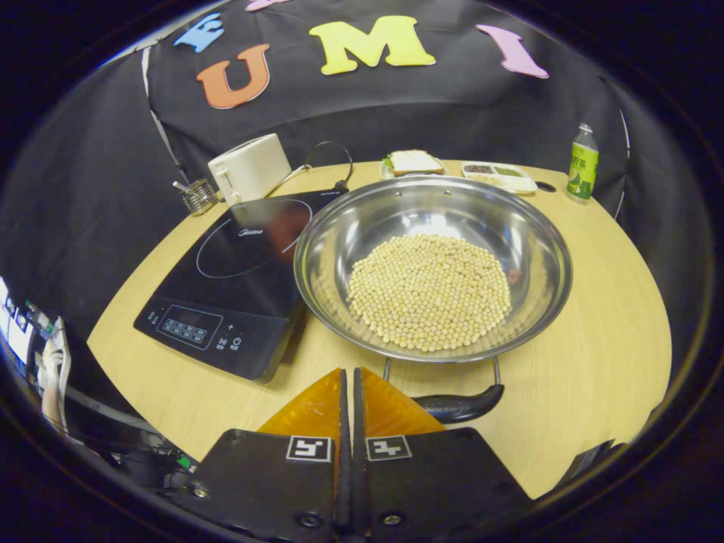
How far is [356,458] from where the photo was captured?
60 mm

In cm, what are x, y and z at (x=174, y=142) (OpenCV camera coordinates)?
(-69.5, -57.0, 58.0)

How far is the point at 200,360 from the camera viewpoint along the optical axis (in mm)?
185

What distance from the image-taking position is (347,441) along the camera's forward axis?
70 mm

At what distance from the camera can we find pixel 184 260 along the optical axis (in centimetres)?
31.5

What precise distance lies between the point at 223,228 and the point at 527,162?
0.90 m

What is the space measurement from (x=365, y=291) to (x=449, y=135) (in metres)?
0.68

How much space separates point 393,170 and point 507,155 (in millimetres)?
447

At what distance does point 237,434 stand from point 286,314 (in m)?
0.16

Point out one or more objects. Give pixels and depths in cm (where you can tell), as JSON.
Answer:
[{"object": "tabletop", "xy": [602, 332]}, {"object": "cooktop", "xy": [231, 280], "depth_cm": 26.2}, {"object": "pot", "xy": [433, 268], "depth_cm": 27.3}]

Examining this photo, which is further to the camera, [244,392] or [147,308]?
[147,308]

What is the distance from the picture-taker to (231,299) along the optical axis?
0.782ft

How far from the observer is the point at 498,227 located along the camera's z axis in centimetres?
27.2

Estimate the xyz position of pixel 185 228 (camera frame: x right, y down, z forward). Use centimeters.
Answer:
(-48.2, -13.8, 53.0)

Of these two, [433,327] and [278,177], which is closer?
[433,327]

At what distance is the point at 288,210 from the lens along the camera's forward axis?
1.219 feet

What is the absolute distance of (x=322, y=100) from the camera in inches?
23.17

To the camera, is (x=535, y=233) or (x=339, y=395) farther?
(x=535, y=233)
